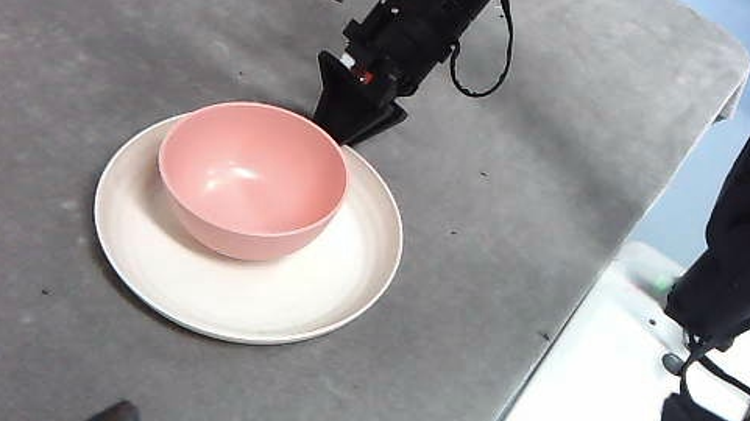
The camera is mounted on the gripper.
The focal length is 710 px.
**Question:** Camera-to-plate range? (Unit: centimeters)
**Answer:** 46.2

**Question:** I'm wondering whether the bowl is less wide than 6cm. Write 1 for yes and 0 for no.
**Answer:** 0

**Question:** distance from the plate at [300, 297] to the bowl at [254, 176]? (Unit: centimeters)
**Answer:** 10.6

